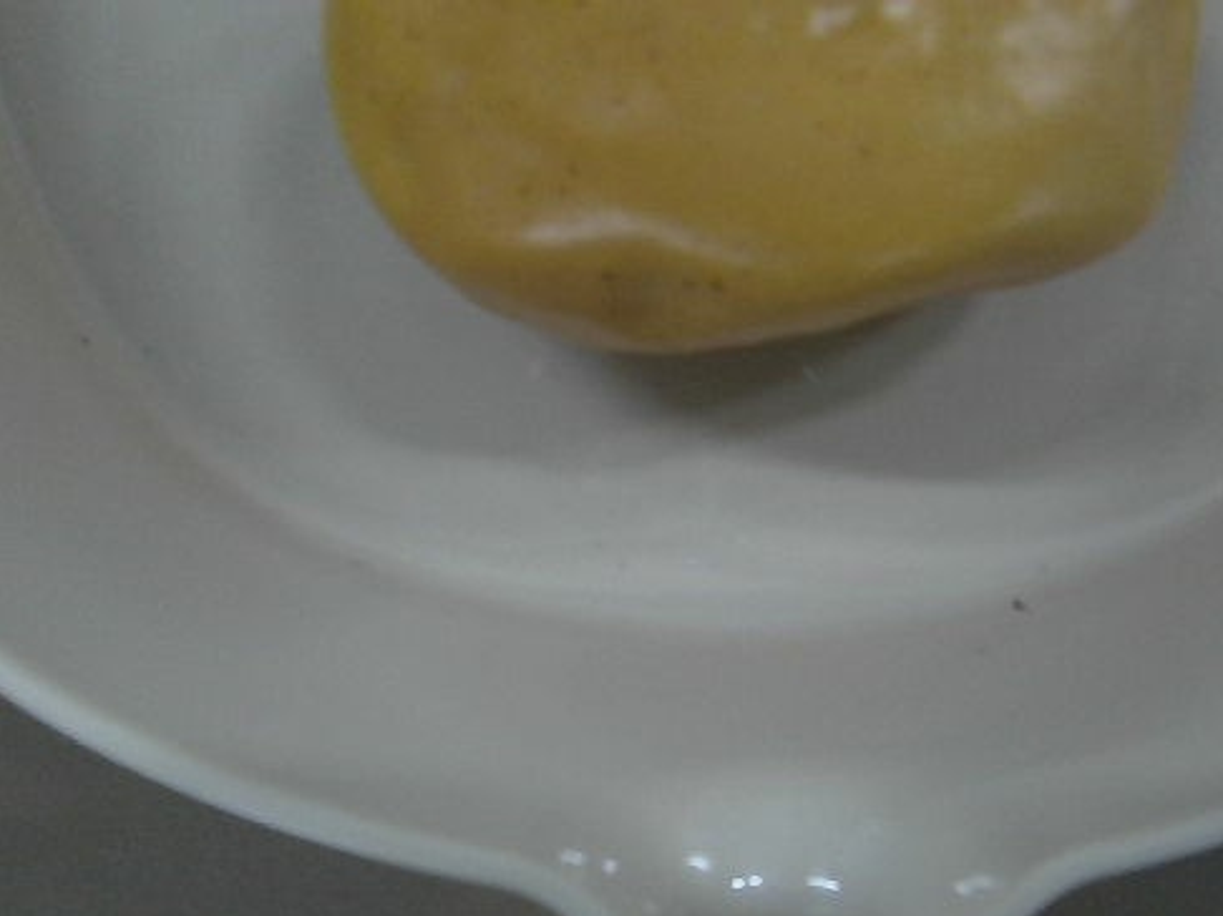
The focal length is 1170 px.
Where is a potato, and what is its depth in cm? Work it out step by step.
Location: (758, 154)
Edges: (361, 177), (1171, 177)
Size in pixels = 1171 - 361 = 810 px
Physical size ≈ 8.8 cm
Distance from the camera = focal length · physical size / size in pixels = 1170 · 8.8 / 810 = 12.7 cm
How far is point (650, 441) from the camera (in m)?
0.17
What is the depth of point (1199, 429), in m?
0.17
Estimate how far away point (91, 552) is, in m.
0.14
